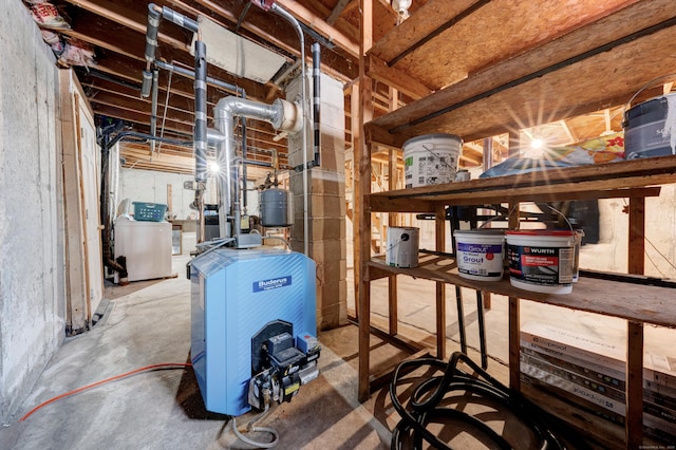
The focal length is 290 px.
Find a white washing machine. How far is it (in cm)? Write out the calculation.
Pixel: (144, 247)
Edges: (123, 217), (164, 277)
Size in the image = √((164 - 123)² + (277 - 217)²) = 73 px
Actual size ≈ 103.1 cm
Depth = focal length × actual size / size in the image = 290 × 103.1 / 73 = 409.6 cm
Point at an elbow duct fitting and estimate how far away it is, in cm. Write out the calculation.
Pixel: (226, 145)
Edges: (221, 236), (262, 104)
Size in the image = √((262 - 221)² + (236 - 104)²) = 138 px
Actual size ≈ 99.5 cm
Depth = focal length × actual size / size in the image = 290 × 99.5 / 138 = 209.1 cm
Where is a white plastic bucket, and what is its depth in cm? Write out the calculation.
Pixel: (541, 260)
Edges: (507, 245), (574, 274)
Size in the image = √((574 - 507)² + (274 - 245)²) = 73 px
Actual size ≈ 27.6 cm
Depth = focal length × actual size / size in the image = 290 × 27.6 / 73 = 109.6 cm
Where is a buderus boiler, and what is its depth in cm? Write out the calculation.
Pixel: (251, 326)
Edges: (247, 411), (258, 248)
Size in the image = √((258 - 247)² + (411 - 248)²) = 163 px
Actual size ≈ 83.5 cm
Depth = focal length × actual size / size in the image = 290 × 83.5 / 163 = 148.6 cm
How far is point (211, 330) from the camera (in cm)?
139.3
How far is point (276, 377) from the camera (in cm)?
142.9
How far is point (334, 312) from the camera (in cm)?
251.8
